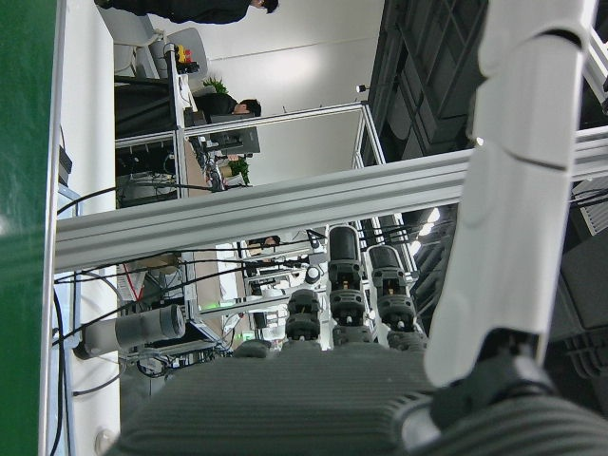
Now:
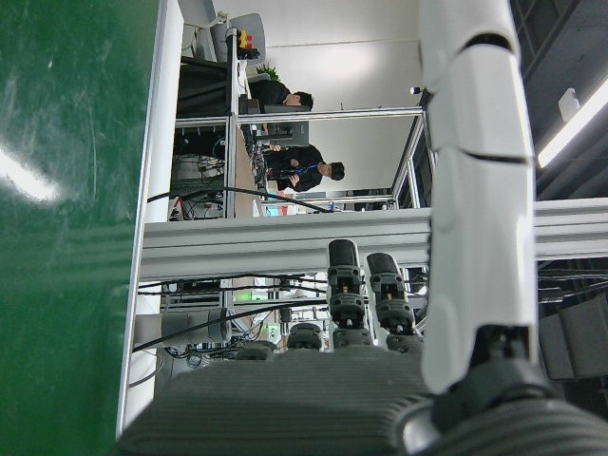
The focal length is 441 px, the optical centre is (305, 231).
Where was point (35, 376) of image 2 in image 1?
out of view
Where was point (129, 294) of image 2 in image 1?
[44, 268]
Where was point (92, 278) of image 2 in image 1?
[1, 250]
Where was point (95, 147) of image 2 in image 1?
out of view
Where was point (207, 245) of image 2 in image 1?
[127, 232]
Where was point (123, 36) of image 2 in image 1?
[16, 52]
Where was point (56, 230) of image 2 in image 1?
out of view
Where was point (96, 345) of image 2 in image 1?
[11, 305]
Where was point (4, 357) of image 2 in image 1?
out of view
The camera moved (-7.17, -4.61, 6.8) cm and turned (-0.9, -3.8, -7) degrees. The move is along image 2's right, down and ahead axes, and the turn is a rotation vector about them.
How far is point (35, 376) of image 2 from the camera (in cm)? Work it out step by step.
Match in image 1: out of view, so can't triangulate
Depth ≈ 21.0 cm
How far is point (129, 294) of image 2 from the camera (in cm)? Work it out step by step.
Match in image 1: (44, 268)
Lens distortion: small
Without the rotation = (44, 268) rotated by (0.9, 3.8, 7) degrees = (80, 231)
Shift in y = 231 − 294 = -63 px
Pixels from centre = 231 − 231 = 0 px
Depth = (focal length × move down − pixels from centre × move ahead) ÷ shift = (441 × (-4.61) − 0 × 6.8) ÷ (-63) = (-2033.01 − 0) ÷ (-63) = -2033.01 ÷ (-63) = 32.3 cm
